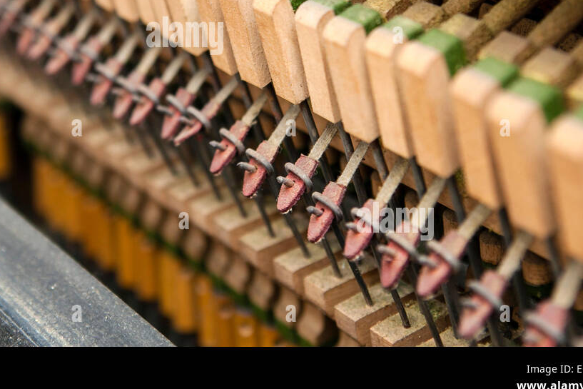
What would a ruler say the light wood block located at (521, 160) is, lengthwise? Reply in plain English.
I make the light wood block located at (521, 160) about 2.6 centimeters.
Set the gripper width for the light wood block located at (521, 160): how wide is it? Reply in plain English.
Somewhere near 0.8 centimeters.
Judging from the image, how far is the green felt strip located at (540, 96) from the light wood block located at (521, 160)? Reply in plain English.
Roughly 1.2 centimeters in a straight line.
